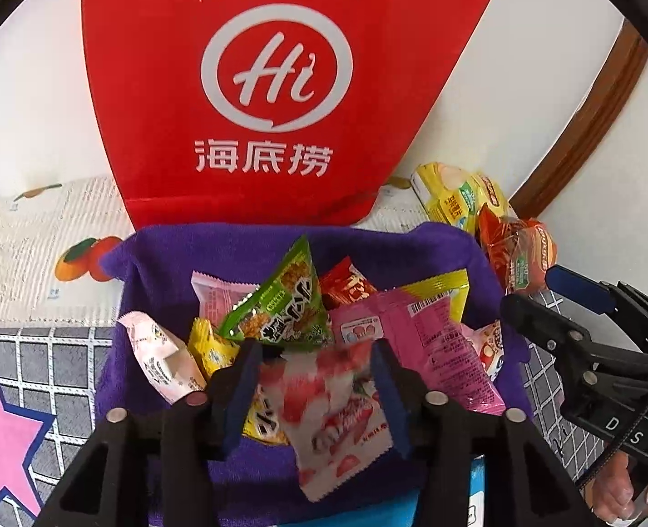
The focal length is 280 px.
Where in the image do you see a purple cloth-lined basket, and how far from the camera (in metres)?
(229, 249), 0.206 metres

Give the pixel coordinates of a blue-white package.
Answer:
(366, 521)

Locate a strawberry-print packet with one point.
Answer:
(334, 412)

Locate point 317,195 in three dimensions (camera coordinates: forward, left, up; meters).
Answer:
(0.221, 0.005, 0.055)

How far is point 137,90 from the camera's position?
4.23 inches

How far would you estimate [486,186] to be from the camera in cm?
33.2

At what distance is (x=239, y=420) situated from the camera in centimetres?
7.6

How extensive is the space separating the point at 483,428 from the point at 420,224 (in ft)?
0.883

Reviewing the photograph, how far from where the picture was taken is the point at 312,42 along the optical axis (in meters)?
0.112

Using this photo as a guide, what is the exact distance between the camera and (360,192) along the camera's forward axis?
233 millimetres

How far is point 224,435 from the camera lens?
0.206ft

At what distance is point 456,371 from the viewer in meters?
0.146

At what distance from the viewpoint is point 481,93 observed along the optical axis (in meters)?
0.284

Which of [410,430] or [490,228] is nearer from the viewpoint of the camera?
[410,430]

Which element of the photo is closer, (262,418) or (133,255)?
(262,418)

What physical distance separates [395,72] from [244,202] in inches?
5.76

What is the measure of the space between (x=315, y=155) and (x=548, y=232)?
14.47 inches

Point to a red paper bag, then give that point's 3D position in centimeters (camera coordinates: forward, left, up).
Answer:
[274, 94], at (13.7, 2.7, 9.7)

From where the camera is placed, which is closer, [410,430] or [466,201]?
[410,430]

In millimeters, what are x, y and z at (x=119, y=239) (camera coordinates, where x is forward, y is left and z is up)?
(209, 190, 25)

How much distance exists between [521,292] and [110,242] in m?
0.455
